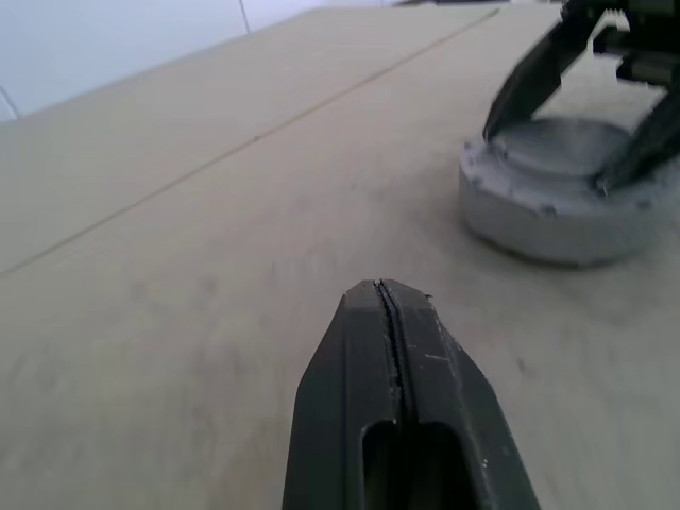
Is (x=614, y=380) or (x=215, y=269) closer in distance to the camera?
(x=614, y=380)

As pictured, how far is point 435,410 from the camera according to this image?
0.188ft

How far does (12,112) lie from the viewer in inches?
21.09

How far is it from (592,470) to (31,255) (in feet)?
1.00

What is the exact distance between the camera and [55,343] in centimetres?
19.2

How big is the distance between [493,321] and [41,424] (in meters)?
0.18

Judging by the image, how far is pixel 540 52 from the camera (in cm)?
21.0

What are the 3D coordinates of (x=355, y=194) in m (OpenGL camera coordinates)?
(0.009, 0.037, -0.246)

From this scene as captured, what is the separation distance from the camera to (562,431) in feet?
0.41

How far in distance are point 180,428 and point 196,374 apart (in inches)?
0.90

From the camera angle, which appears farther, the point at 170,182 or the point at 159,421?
the point at 170,182

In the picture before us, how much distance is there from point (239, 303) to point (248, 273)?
20 mm

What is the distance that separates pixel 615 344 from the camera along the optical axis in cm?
14.5

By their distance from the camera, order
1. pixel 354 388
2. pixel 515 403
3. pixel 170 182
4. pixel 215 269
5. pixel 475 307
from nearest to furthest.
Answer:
pixel 354 388, pixel 515 403, pixel 475 307, pixel 215 269, pixel 170 182

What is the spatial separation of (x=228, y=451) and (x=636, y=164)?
189 mm

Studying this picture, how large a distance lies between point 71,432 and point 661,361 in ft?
0.69

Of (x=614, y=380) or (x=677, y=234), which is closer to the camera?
(x=614, y=380)

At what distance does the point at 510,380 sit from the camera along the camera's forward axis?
0.14m

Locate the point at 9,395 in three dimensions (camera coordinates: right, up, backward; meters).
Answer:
(-0.138, -0.058, -0.172)

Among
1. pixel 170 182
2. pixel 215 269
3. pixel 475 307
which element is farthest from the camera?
pixel 170 182

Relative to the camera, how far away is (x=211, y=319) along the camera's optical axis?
0.19m

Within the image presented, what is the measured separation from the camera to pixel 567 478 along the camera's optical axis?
0.11 m

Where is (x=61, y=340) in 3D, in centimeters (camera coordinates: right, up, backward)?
(-13.0, -3.9, -19.3)
